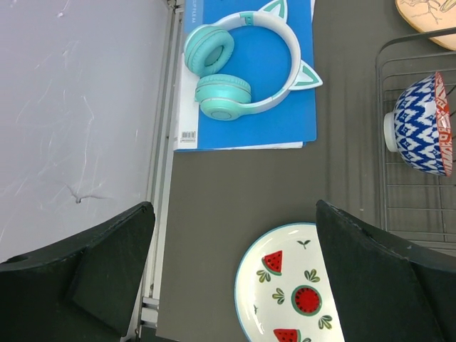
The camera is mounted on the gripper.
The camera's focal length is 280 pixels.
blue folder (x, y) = <285, 121>
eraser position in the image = Eraser not found.
